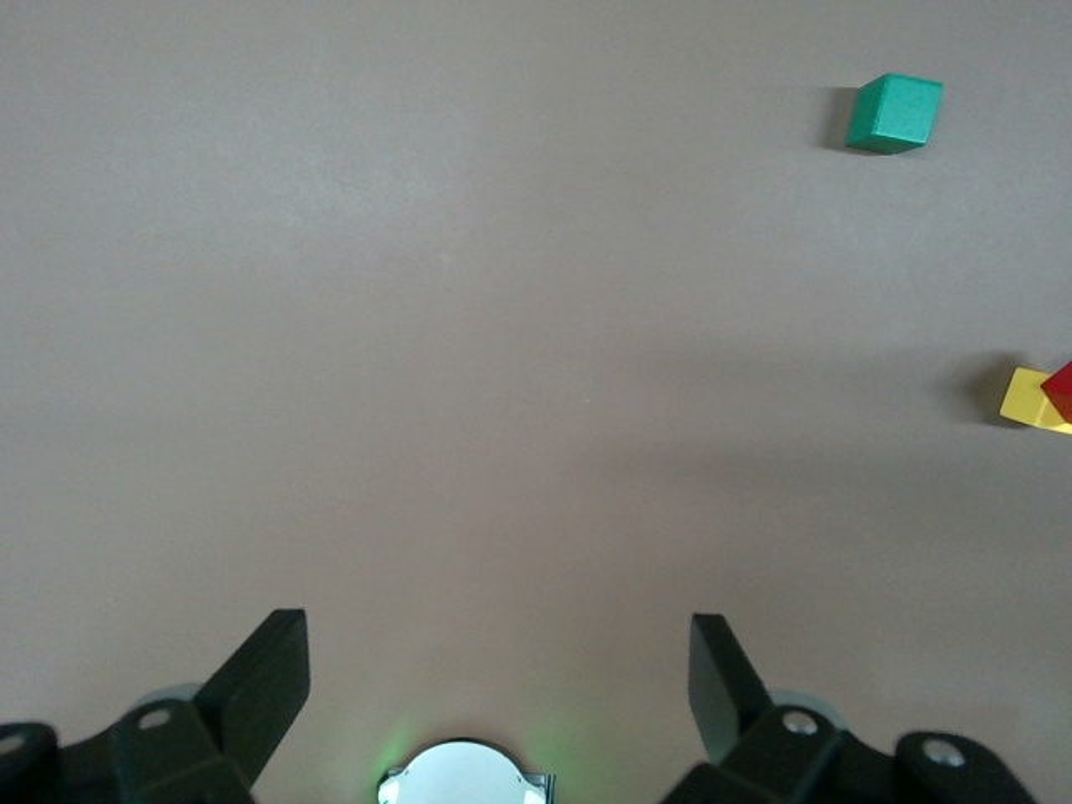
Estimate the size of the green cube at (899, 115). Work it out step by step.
Real size ≈ 6.2 cm
Endpoints: (856, 107), (932, 122)
Size in the image = sqrt((932 - 856)^2 + (122 - 107)^2) = 77 px
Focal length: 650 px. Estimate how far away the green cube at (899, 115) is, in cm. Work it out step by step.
Depth = focal length * real size / size in the image = 650 * 6.2 / 77 = 52.3 cm
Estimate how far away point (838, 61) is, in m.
0.570
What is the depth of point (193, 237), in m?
0.604
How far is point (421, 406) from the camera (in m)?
0.638
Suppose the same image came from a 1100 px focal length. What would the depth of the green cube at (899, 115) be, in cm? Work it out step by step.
Depth = focal length * real size / size in the image = 1100 * 6.2 / 77 = 88.6 cm
